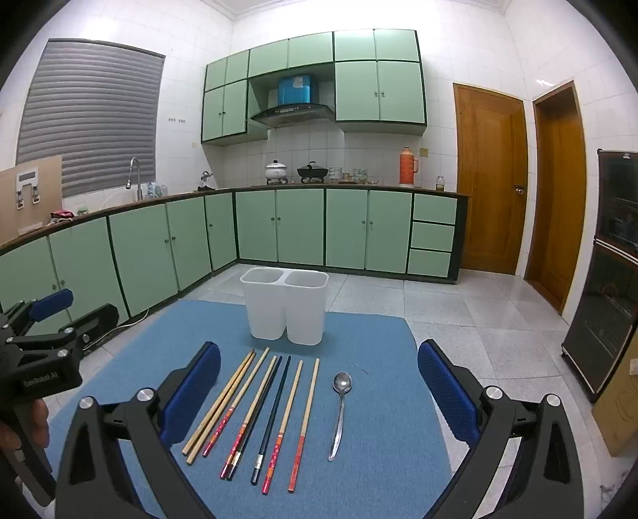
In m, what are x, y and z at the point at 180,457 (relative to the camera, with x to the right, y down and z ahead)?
(-0.169, 0.225, 0.197)

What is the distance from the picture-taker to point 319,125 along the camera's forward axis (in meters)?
2.311

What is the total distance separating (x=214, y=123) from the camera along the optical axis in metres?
2.155

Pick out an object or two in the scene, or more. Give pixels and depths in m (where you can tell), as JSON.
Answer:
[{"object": "white two-compartment holder", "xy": [285, 306], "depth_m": 0.422}, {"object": "blue mat", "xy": [379, 399], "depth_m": 0.313}, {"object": "dark glass-fronted cabinet", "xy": [610, 272]}, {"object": "cardboard box", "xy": [622, 399]}, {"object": "tiled floor", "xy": [479, 304], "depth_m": 1.600}, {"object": "metal spoon", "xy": [341, 411], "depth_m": 0.293}]

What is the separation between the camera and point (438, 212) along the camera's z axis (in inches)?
70.09

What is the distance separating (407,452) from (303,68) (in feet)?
8.756

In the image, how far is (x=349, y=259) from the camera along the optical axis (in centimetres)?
215.9

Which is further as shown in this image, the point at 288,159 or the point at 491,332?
the point at 288,159

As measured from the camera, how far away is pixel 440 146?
202.9 cm

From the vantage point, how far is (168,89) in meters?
1.593

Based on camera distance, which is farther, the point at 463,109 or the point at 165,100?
the point at 463,109

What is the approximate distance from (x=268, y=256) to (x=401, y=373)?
7.072 ft

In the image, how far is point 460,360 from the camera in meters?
1.049

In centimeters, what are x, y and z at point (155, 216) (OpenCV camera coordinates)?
(-113.3, -38.5, 138.9)

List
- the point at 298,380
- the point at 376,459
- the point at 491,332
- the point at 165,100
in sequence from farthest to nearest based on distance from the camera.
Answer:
the point at 165,100
the point at 491,332
the point at 298,380
the point at 376,459

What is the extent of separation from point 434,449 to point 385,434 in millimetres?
69

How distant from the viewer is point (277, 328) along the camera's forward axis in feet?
1.461

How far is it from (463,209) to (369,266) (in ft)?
3.157
